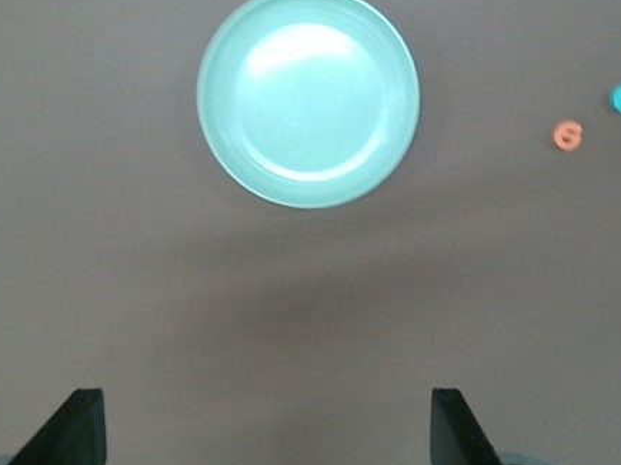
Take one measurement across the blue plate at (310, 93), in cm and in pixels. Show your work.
Actual span ≈ 19.8 cm
Edge pixels: (197, 96), (418, 96)
Apparent span = 418 - 197 = 221 px
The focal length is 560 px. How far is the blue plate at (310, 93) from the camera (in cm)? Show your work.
Depth = focal length × actual span / apparent span = 560 × 19.8 / 221 = 50.2 cm
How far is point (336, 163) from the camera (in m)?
0.521
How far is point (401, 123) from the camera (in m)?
0.504
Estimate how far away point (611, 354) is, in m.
0.560
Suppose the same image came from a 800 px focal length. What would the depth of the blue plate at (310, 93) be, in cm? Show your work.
Depth = focal length × actual span / apparent span = 800 × 19.8 / 221 = 71.7 cm
